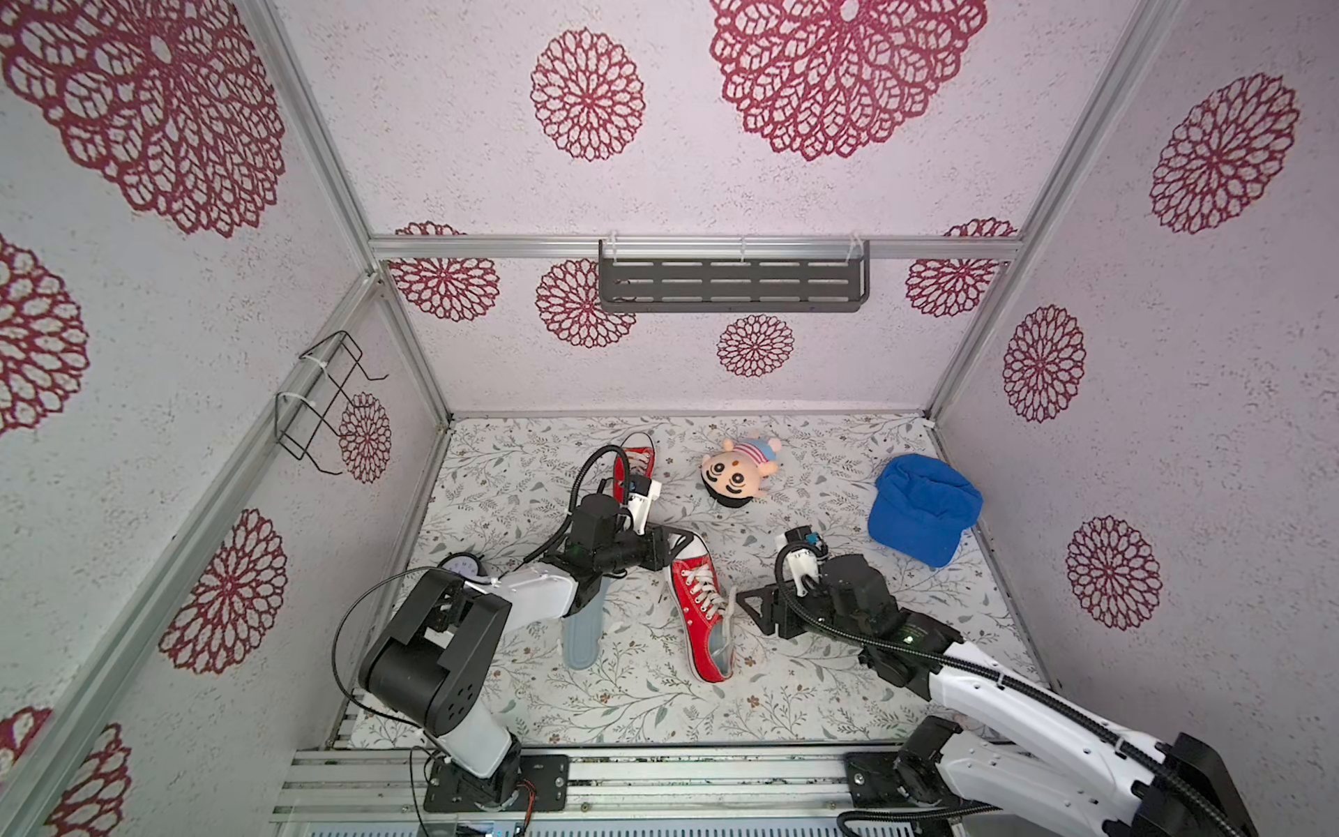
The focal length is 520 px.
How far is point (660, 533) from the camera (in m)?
0.795
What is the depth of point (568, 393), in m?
1.237
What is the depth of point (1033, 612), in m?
0.964
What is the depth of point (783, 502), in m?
1.083
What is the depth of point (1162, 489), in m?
0.713
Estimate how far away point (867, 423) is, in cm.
122.7
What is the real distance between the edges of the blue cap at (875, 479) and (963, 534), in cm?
19.2
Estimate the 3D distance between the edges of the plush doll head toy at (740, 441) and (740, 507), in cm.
14.8
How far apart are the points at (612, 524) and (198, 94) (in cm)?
72.4
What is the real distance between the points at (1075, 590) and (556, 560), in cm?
85.4
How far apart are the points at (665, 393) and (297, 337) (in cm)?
72.1
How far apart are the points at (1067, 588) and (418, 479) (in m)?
1.293
